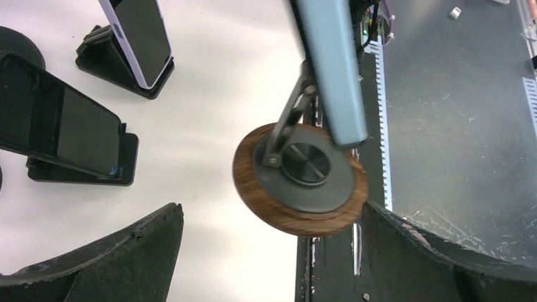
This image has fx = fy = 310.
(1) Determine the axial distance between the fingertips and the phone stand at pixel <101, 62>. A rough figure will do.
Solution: 0.30 m
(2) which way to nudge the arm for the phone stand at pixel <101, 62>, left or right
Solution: left
